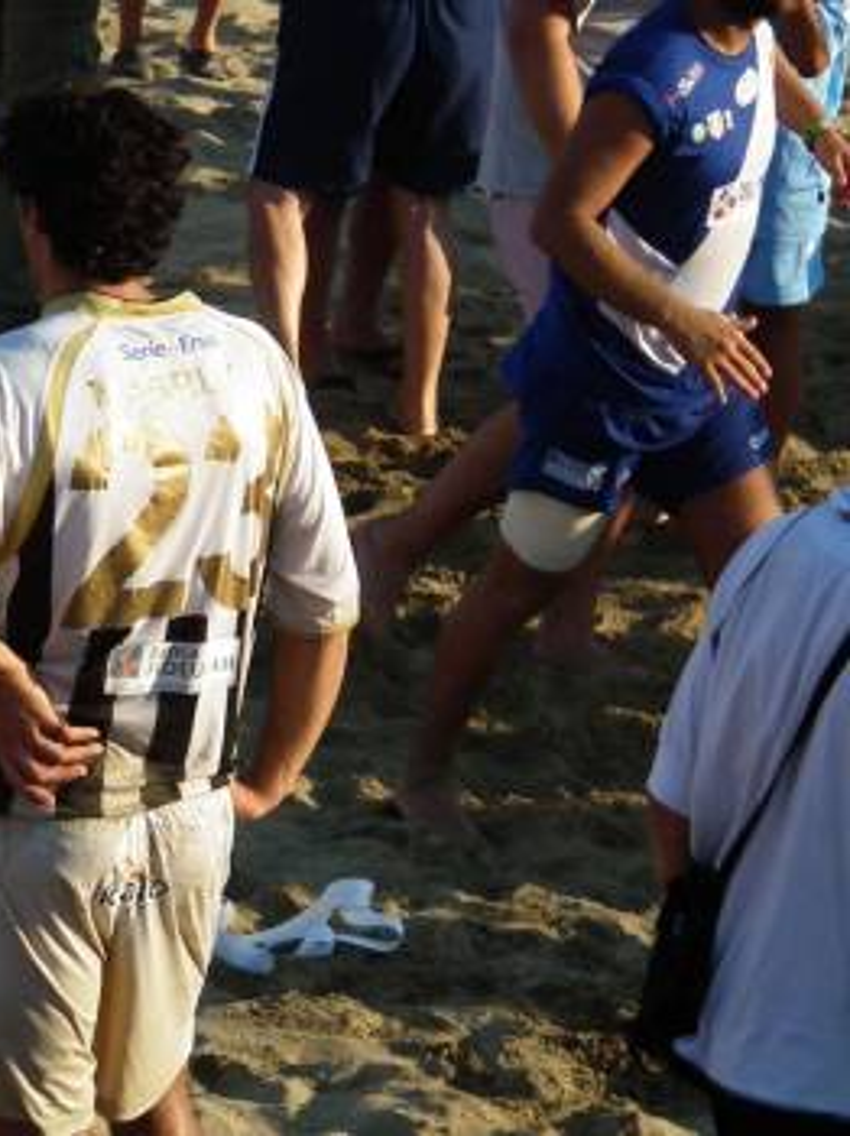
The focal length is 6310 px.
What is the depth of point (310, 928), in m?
11.250
